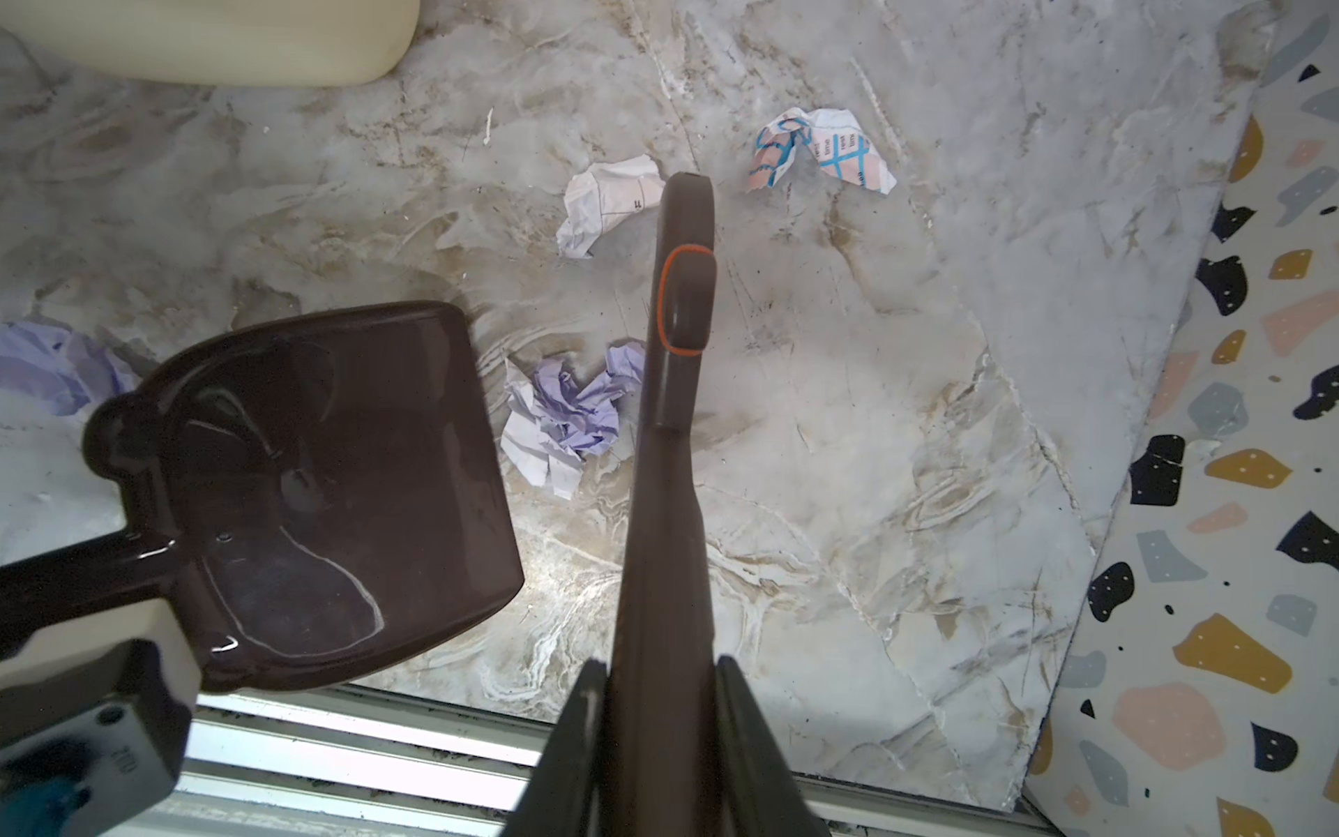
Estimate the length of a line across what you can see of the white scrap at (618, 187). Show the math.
Actual size ≈ 7.0 cm
Edges: (556, 234), (654, 162)
Apparent size = √((654 - 556)² + (234 - 162)²) = 122 px
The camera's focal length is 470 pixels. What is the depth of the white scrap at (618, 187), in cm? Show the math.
Depth = focal length · actual size / apparent size = 470 · 7.0 / 122 = 27.0 cm
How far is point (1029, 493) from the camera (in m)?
0.335
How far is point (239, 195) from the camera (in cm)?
24.3
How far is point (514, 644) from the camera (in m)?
0.285
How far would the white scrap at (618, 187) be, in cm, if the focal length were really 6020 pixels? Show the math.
Depth = focal length · actual size / apparent size = 6020 · 7.0 / 122 = 345.4 cm
